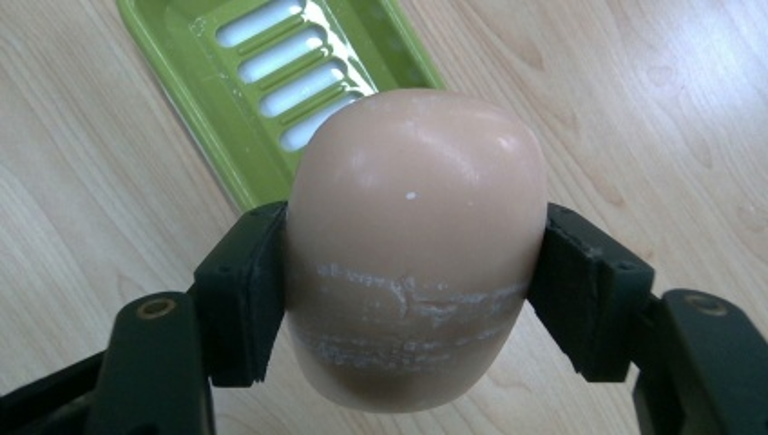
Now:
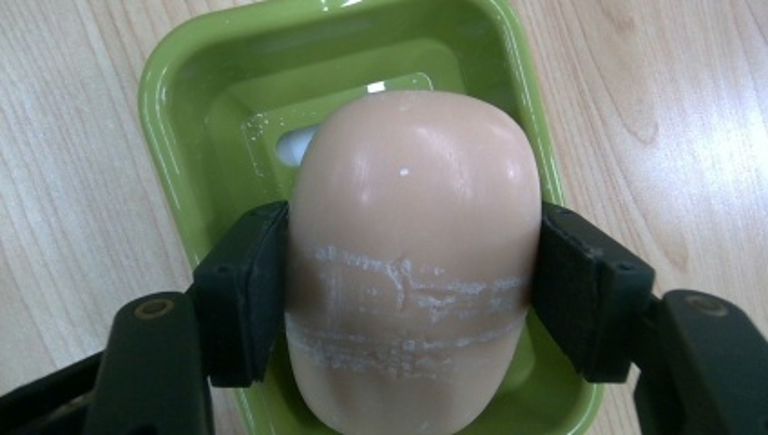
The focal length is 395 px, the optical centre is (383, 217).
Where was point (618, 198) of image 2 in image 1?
[476, 27]
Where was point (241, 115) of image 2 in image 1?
[187, 20]
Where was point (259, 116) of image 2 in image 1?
[199, 20]
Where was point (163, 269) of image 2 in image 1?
[165, 141]
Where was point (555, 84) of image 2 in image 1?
out of view
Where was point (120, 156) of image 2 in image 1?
[118, 73]
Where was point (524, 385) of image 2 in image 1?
hidden
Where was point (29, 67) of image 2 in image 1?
[46, 28]
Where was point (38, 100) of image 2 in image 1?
[57, 48]
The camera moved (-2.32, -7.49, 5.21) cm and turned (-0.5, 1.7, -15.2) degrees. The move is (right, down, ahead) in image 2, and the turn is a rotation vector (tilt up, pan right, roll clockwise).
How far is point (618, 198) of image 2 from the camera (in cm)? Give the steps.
Match in image 1: (476, 27)
Lens distortion: small
Corrected for the turn = (476, 27) rotated by (0.5, -1.7, 15.2) degrees = (511, 54)
Parallax in y = 54 − 198 = -144 px
Pixels from centre = 54 − 217 = -163 px
Depth = (focal length × move down − pixels from centre × move ahead) ÷ parallax = (395 × (-7.49) − (-163) × 5.21) ÷ (-144) = (-2958.55 − (-849.23)) ÷ (-144) = -2109.32 ÷ (-144) = 14.6 cm
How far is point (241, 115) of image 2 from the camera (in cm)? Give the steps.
Match in image 1: (187, 20)
Lens distortion: small
Corrected for the turn = (187, 20) rotated by (0.5, -1.7, 15.2) degrees = (232, -34)
Parallax in y = -34 − 115 = -149 px
Pixels from centre = -34 − 217 = -251 px
Depth = (focal length × move down − pixels from centre × move ahead) ÷ parallax = (395 × (-7.49) − (-251) × 5.21) ÷ (-149) = (-2958.55 − (-1307.71)) ÷ (-149) = -1650.84 ÷ (-149) = 11.1 cm
